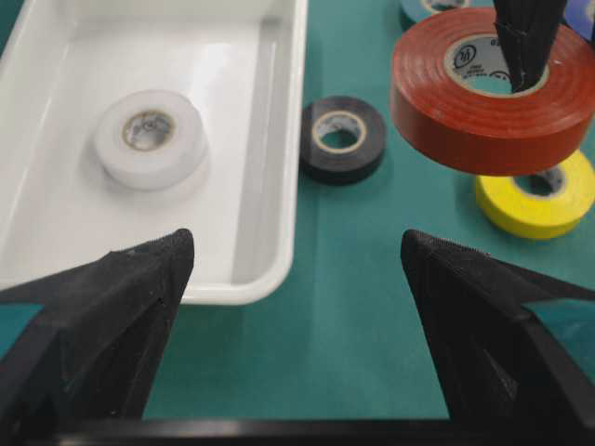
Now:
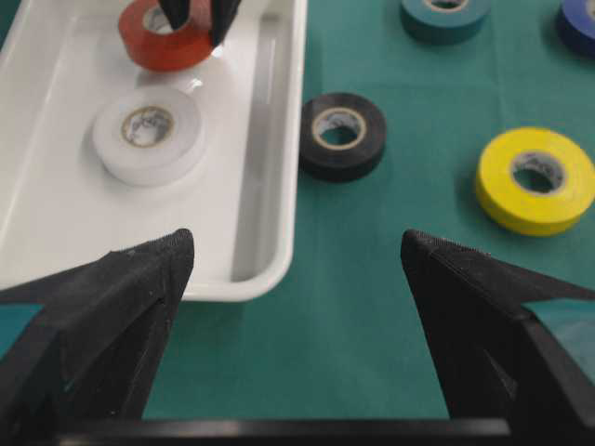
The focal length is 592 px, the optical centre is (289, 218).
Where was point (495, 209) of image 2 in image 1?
[495, 211]
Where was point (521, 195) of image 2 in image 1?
[520, 198]
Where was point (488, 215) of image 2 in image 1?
[488, 217]
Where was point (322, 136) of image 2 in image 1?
[322, 139]
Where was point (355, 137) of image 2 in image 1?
[355, 140]
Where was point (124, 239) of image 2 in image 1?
[124, 242]
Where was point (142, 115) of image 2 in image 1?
[143, 119]
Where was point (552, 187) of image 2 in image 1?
[552, 190]
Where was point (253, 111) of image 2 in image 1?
[253, 115]
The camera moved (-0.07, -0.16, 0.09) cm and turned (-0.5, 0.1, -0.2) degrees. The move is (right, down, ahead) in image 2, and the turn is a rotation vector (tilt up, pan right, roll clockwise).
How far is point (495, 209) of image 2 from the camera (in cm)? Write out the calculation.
Same point in image 1: (495, 211)
Lens distortion: small
Corrected for the turn = (495, 211) rotated by (0.5, -0.1, 0.2) degrees = (494, 207)
Shift in y = 207 − 209 = -2 px, too small to triangulate
Estimated depth ≈ 38.2 cm
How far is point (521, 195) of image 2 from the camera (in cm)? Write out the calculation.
Same point in image 1: (520, 198)
Lens distortion: small
Corrected for the turn = (520, 198) rotated by (0.5, -0.1, 0.2) degrees = (519, 194)
Shift in x = 519 − 521 = -2 px, too small to triangulate
Estimated depth ≈ 37.9 cm
